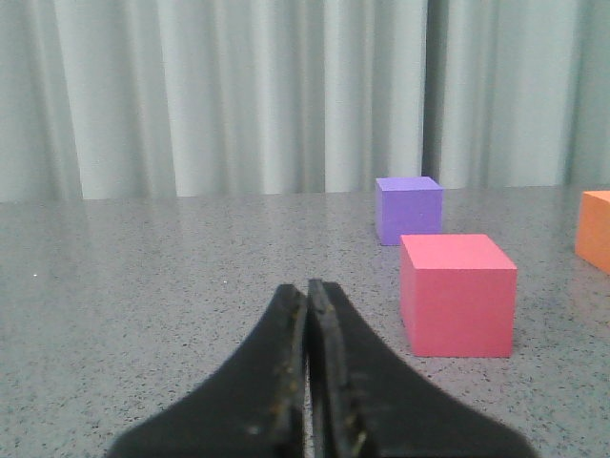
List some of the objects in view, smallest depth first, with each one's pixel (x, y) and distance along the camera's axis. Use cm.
pink cube: [457, 292]; 28.4 cm
purple cube: [403, 205]; 47.7 cm
white curtain: [157, 98]; 70.7 cm

